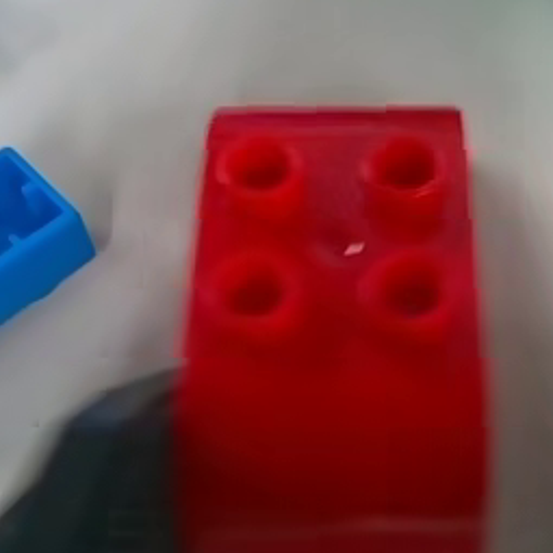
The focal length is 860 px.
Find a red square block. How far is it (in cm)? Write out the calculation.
Pixel: (330, 421)
Endpoints: (185, 345), (480, 345)
Apparent size = 480 - 185 = 295 px
Real size ≈ 3.0 cm
Distance from the camera = focal length × real size / apparent size = 860 × 3.0 / 295 = 8.7 cm
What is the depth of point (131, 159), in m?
0.13
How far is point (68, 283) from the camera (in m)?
0.12
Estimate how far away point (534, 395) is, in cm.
10.4
